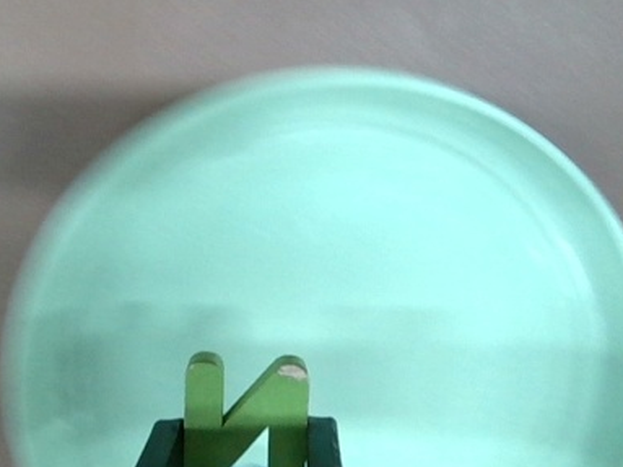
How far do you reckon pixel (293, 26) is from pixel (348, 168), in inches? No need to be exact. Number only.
2

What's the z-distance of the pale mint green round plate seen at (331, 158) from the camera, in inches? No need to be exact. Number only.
8

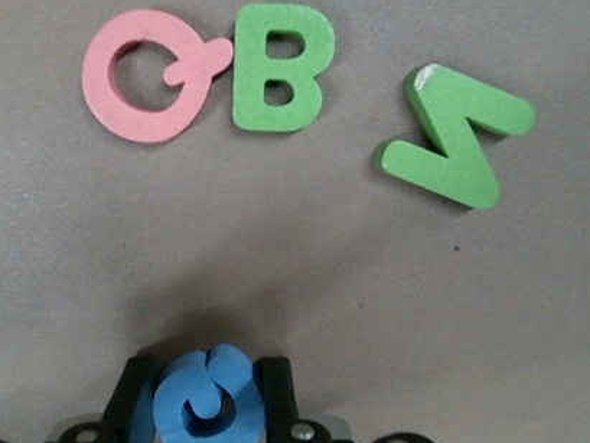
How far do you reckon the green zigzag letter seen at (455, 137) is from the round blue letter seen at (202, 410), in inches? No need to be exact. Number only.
4

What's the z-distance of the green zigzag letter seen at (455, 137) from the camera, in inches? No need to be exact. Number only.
6

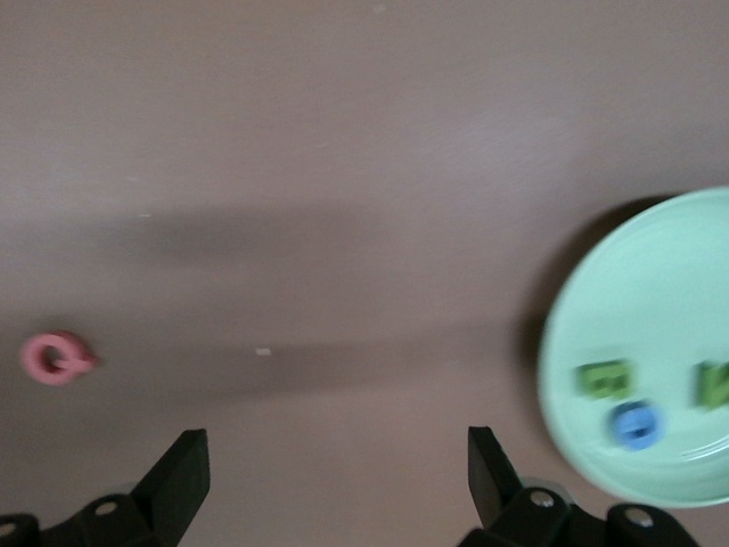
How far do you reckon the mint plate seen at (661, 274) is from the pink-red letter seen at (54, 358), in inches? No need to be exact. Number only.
15

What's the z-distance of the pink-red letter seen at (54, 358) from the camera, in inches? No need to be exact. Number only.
11

